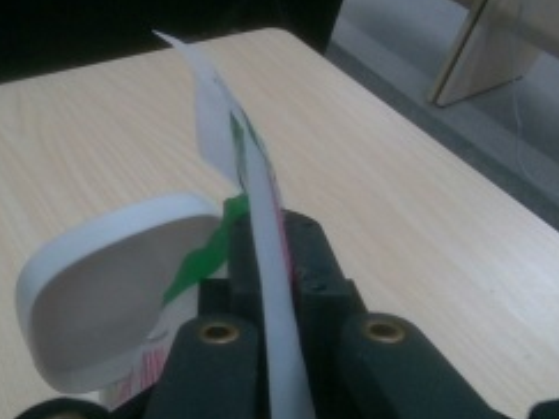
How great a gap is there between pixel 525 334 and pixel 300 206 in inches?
7.45

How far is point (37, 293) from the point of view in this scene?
0.424 feet

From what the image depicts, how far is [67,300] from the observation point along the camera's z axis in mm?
139

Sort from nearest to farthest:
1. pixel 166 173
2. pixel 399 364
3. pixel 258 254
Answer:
pixel 399 364 → pixel 258 254 → pixel 166 173

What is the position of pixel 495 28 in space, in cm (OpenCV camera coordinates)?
(65.7, -55.4, 162.1)

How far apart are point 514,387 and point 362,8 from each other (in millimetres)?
2209

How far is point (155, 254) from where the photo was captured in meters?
0.153

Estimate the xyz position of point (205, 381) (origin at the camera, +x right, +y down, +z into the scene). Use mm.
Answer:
(-9, 21, 59)

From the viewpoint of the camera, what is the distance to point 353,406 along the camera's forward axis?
6.4 cm

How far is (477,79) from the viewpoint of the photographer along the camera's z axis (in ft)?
6.011

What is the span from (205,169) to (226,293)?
1.147 feet

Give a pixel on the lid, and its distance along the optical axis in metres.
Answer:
(116, 286), 0.151 metres

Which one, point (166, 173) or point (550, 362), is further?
point (166, 173)

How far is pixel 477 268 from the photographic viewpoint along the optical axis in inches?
16.40

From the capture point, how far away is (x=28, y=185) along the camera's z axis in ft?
1.220

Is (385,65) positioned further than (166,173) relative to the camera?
Yes

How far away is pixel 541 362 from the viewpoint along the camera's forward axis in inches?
14.36

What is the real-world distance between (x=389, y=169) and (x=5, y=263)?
0.338 metres
